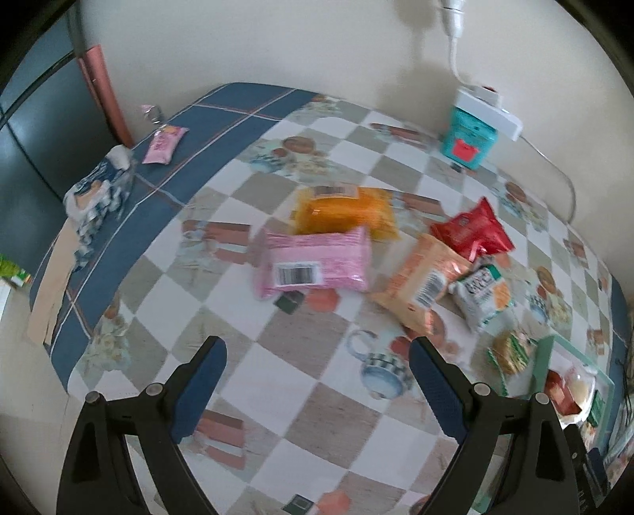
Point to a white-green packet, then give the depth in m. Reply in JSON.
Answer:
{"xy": [481, 294], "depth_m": 0.202}

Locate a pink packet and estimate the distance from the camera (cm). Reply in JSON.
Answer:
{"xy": [314, 261], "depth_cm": 20.3}

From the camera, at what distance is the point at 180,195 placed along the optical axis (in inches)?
11.13

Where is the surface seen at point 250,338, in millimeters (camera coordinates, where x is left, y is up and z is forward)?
(59, -60, 209)

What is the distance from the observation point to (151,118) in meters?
0.28

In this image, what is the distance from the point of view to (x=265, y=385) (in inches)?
7.53

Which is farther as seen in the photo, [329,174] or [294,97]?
[294,97]

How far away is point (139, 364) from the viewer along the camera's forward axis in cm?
18.9

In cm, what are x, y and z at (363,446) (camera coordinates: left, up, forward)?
(-4.1, -15.1, 16.8)

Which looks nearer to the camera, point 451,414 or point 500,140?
point 451,414

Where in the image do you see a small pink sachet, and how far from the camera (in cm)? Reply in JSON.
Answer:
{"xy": [162, 144], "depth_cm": 29.5}

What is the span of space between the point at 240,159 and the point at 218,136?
0.09 m

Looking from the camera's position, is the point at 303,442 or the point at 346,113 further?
the point at 346,113

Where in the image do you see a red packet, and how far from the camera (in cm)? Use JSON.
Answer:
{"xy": [471, 233], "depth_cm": 21.7}

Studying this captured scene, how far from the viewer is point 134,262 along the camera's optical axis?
23.8cm

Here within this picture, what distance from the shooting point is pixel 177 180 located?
0.973ft

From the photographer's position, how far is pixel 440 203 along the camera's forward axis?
28.5 cm

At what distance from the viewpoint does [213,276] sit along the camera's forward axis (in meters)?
0.23

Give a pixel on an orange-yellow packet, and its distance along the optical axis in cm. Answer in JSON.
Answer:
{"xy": [344, 212], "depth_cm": 22.4}

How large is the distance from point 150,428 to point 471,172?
1.523ft

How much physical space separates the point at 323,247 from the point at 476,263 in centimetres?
17.0

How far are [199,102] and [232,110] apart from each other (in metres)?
0.13

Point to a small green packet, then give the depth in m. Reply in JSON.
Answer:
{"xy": [511, 353], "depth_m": 0.179}
